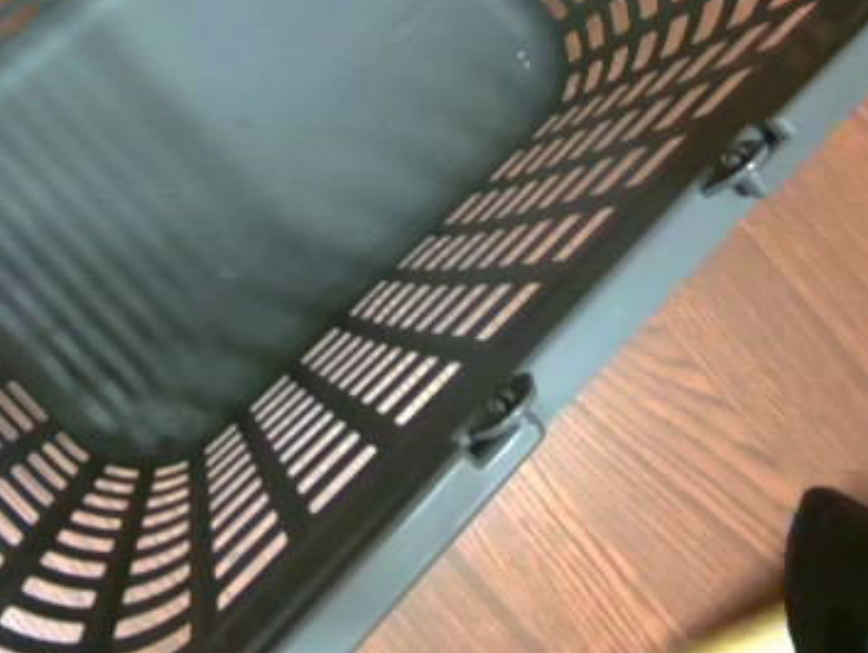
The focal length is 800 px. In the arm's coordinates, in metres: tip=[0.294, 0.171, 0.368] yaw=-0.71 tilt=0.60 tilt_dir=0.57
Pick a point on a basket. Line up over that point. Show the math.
Basket: pixel (148, 136)
Where the gripper would land: (228, 382)
Error right in the picture ~ -0.048 m
Error up in the picture ~ 0.136 m
Picture right, in the arm's axes = (cos(yaw), sin(yaw)) = (cos(-0.71), sin(-0.71)) = (0.758, -0.652)
Picture up, in the arm's axes = (-sin(yaw), cos(yaw)) = (0.652, 0.758)
Move = error right * picture right + error up * picture up = -0.048 * (0.758, -0.652) + 0.136 * (0.652, 0.758) = (0.052, 0.134) m
Target = tip + move = (0.294, 0.171) + (0.052, 0.134) = (0.346, 0.305) m
Distance to move = sqrt(0.052**2 + 0.134**2) = 0.144 m
Lined up already (within 0.02 m)? 0.144 >= 0.02, so no
